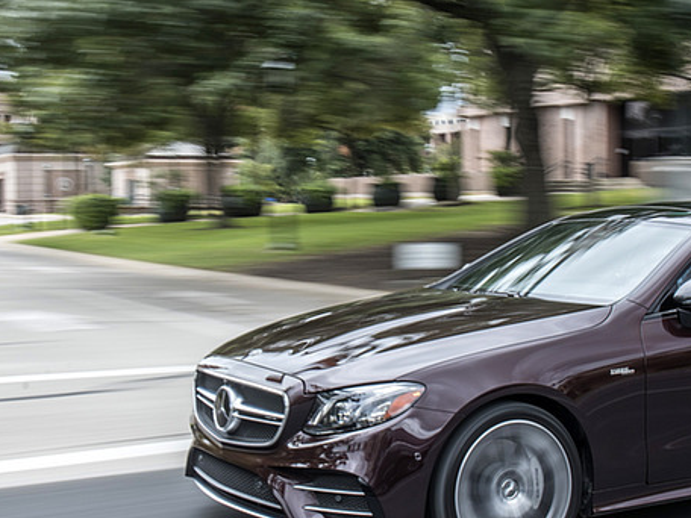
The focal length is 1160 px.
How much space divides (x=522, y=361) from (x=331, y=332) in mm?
896

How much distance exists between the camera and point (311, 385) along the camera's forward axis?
4568 millimetres

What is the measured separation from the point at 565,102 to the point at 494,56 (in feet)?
130

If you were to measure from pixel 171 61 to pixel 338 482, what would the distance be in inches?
456

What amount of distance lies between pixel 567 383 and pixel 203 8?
10.6 m

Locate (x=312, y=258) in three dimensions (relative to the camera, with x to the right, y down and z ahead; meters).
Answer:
(-0.67, -0.02, 23.57)

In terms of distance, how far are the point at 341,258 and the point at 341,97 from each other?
3.13 metres

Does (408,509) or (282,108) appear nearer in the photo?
(408,509)

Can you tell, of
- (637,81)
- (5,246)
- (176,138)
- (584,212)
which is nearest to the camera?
(584,212)

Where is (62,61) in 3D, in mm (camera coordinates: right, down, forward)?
(-3840, -2684, 15679)

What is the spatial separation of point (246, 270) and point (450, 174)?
23.9m

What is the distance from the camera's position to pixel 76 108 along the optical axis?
55.8 feet

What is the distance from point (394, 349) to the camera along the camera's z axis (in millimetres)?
4714

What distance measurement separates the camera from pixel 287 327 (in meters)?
5.45

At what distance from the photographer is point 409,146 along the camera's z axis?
5540cm

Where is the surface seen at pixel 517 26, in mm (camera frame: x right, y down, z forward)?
(2030, -2752, 13824)

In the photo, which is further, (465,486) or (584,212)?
(584,212)

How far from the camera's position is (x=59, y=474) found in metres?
6.67

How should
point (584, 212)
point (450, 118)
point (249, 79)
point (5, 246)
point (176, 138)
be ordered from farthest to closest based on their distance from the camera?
point (450, 118), point (5, 246), point (176, 138), point (249, 79), point (584, 212)

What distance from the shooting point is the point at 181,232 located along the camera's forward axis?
37.9m

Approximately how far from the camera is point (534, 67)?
17.7m

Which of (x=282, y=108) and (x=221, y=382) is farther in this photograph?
(x=282, y=108)

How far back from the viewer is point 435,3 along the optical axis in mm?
16632
